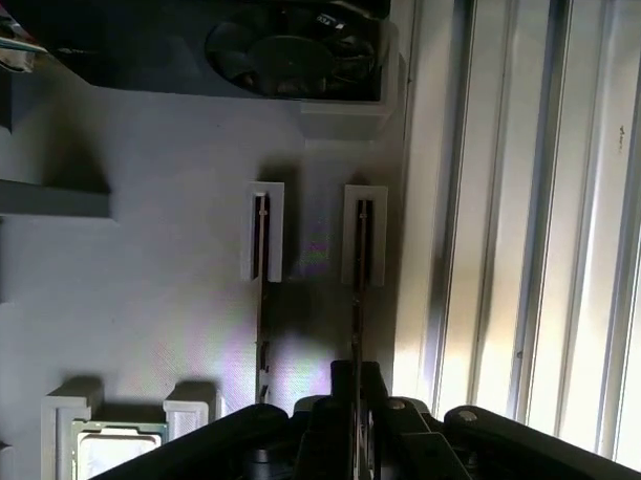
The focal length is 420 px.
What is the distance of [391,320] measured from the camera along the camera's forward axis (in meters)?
0.17

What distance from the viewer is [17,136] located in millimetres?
163

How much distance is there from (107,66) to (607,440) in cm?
24.1

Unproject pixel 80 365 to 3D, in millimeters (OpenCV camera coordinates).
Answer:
(-98, 51, 169)

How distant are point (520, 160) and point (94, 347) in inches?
7.49

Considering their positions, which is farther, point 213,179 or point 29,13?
point 213,179

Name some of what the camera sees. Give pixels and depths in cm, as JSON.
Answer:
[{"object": "metal table", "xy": [537, 251], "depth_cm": 17.1}, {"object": "grey holder", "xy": [186, 418], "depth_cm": 15.9}, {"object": "ram", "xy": [360, 274], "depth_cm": 14.6}, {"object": "graphics card", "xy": [274, 42], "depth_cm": 10.6}]

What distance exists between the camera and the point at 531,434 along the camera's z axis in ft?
0.31

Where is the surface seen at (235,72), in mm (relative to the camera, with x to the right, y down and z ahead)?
(-25, -50, 124)

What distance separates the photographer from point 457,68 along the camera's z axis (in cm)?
16.6

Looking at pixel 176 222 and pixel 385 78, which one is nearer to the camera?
pixel 385 78

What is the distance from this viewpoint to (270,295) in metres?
0.17

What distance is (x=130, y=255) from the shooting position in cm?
16.6

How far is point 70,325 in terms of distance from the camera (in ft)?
0.55

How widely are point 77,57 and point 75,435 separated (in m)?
0.14

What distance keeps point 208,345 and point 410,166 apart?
11.0 centimetres

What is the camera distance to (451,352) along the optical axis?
17.3cm

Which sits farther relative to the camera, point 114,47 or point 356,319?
point 356,319
